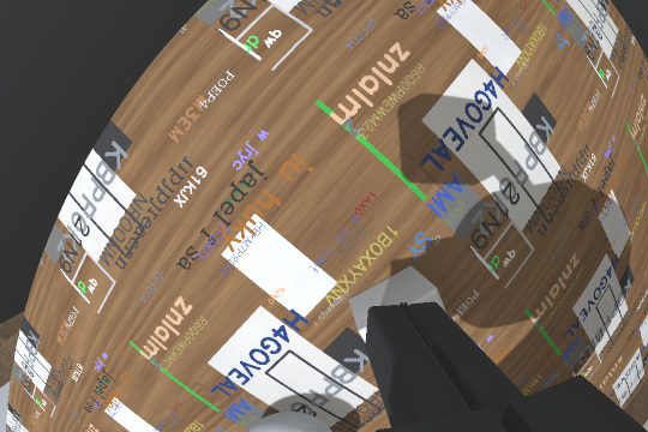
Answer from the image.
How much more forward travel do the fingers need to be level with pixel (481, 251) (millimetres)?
47
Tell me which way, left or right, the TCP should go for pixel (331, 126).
left
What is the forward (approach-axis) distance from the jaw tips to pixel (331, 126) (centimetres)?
5.0
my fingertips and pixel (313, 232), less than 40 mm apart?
No
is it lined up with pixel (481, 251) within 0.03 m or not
No
